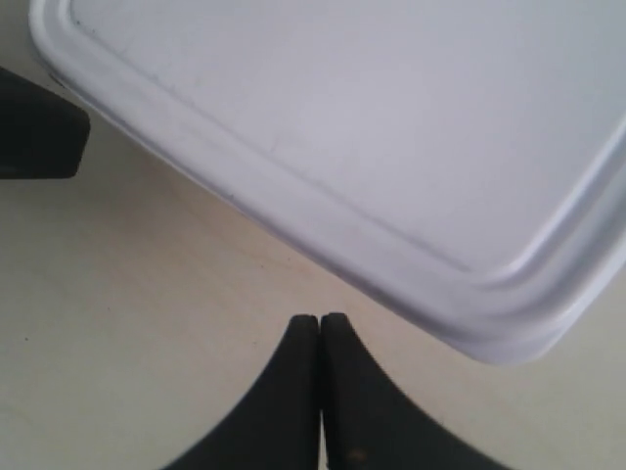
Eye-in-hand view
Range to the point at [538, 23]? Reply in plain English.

The point at [538, 23] appears at a camera distance of 13.4 cm.

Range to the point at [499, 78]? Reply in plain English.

The point at [499, 78] appears at a camera distance of 13.1 cm.

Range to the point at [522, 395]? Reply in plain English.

The point at [522, 395] appears at a camera distance of 16.6 cm.

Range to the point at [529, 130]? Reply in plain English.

The point at [529, 130] appears at a camera distance of 12.5 cm.

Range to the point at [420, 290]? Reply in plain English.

The point at [420, 290] appears at a camera distance of 11.7 cm.

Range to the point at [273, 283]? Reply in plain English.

The point at [273, 283] appears at a camera distance of 19.2 cm.

